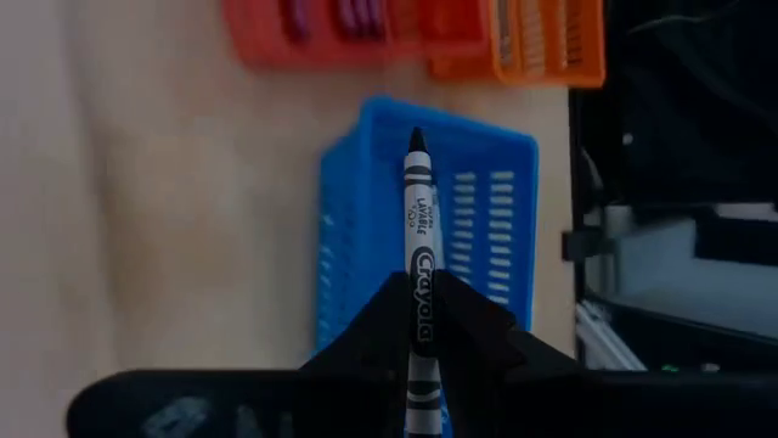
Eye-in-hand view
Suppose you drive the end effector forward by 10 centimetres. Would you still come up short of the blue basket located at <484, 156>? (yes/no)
Yes

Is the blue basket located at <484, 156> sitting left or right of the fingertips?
Right

